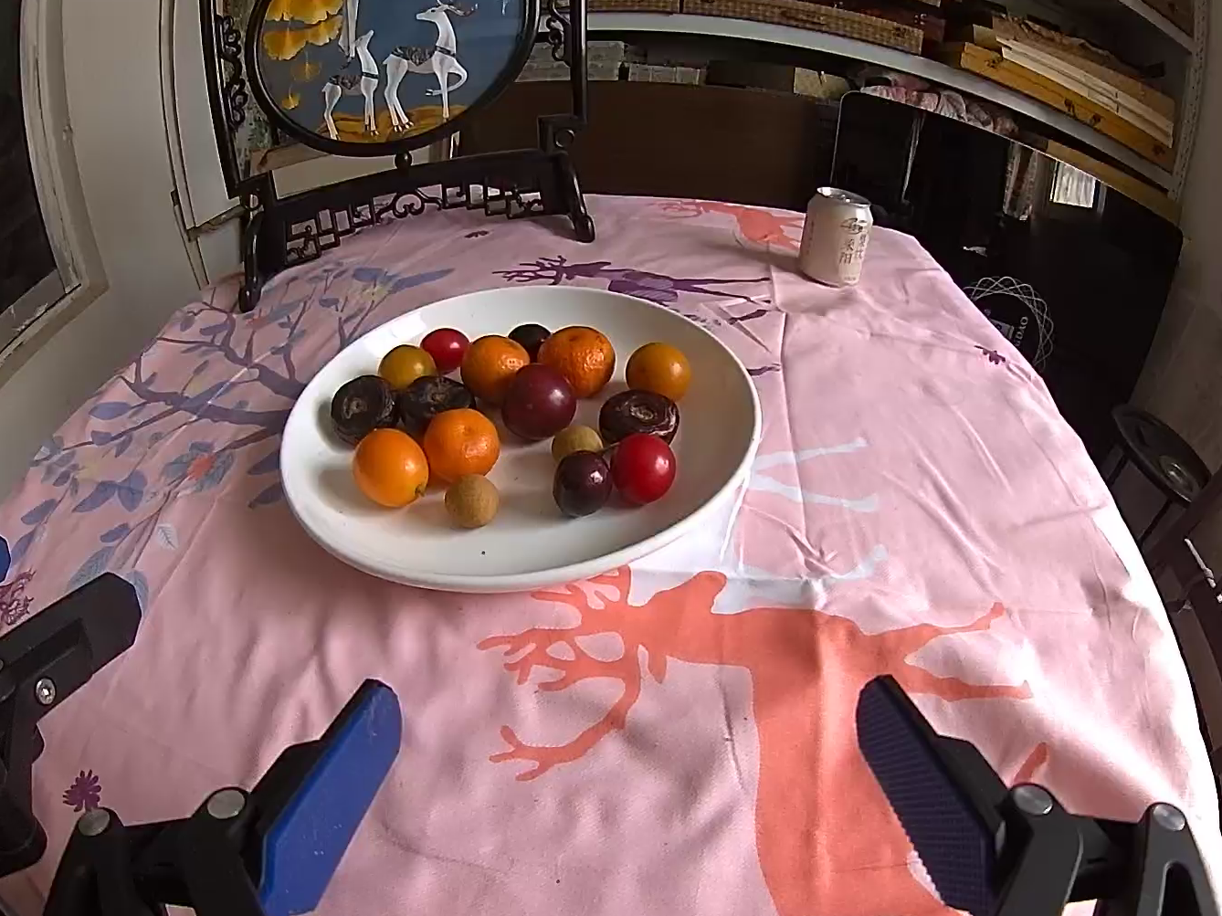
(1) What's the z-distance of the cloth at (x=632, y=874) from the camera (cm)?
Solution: Roughly 16.3 cm
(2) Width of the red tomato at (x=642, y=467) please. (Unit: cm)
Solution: Roughly 2.9 cm
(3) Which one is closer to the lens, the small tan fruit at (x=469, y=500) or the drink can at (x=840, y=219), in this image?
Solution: The small tan fruit
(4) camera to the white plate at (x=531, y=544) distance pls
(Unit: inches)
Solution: Roughly 9.8 in
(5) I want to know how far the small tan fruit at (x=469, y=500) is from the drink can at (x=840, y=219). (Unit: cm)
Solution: Roughly 42.4 cm
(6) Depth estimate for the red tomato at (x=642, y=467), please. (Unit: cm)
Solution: Roughly 25.3 cm
